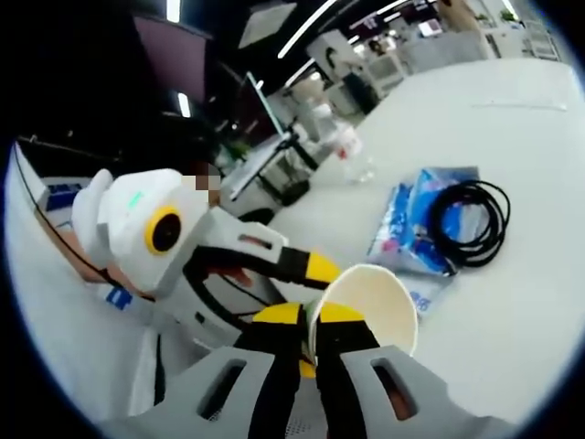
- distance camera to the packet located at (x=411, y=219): 19.9 centimeters
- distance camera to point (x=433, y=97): 42.8 centimeters
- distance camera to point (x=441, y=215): 18.1 centimeters
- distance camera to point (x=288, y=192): 56.2 centimeters
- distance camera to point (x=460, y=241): 15.8 centimeters
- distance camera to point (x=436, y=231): 17.0 centimeters
